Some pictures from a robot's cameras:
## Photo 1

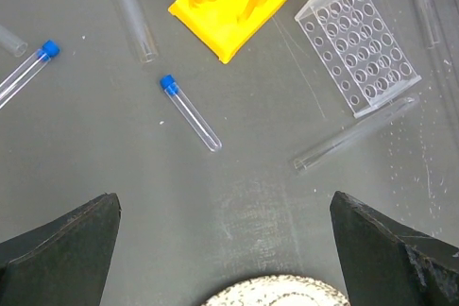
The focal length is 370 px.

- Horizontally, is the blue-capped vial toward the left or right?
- Left.
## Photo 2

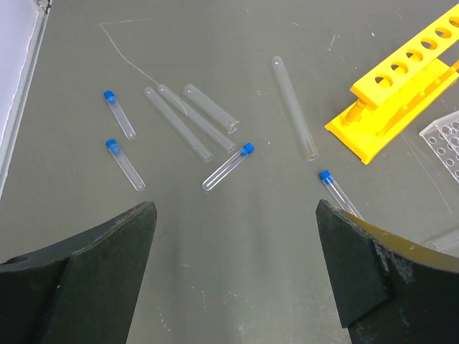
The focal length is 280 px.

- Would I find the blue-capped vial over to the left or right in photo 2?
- Left.
